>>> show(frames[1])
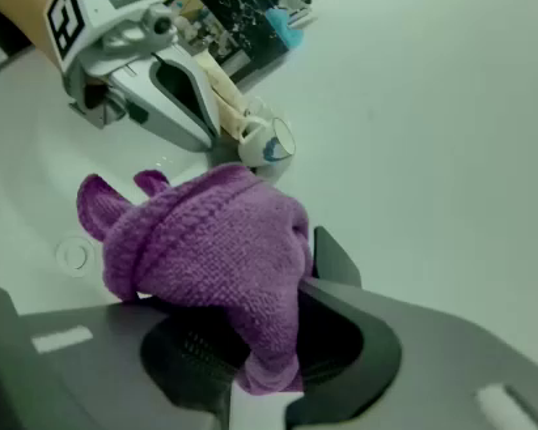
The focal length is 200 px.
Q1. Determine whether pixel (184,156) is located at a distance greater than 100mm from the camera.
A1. yep

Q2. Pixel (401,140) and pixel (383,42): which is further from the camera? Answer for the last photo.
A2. Pixel (383,42) is deeper.

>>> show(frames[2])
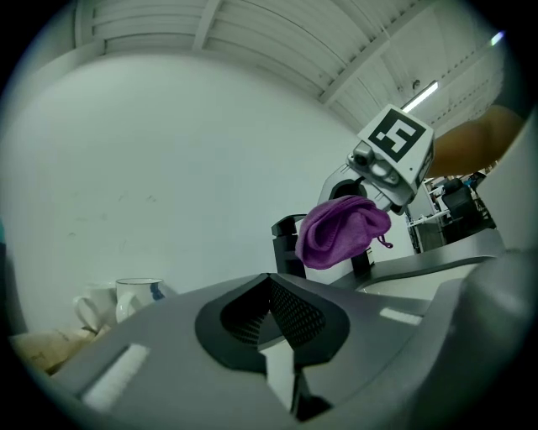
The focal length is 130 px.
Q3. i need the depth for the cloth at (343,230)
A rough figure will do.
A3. It's about 121mm away.

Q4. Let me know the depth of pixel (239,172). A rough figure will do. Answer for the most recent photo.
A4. I'd estimate 334mm.

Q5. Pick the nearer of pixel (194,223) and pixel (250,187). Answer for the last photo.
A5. Looks like pixel (194,223).

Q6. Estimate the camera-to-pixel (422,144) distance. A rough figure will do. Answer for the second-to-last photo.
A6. I'd estimate 215mm.

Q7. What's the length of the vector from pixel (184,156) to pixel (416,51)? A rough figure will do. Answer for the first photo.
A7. It's about 537mm.

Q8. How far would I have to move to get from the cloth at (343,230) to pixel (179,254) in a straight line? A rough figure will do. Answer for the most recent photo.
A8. Just about 265mm.

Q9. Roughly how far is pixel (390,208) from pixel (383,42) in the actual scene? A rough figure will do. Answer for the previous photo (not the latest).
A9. I get 482mm.

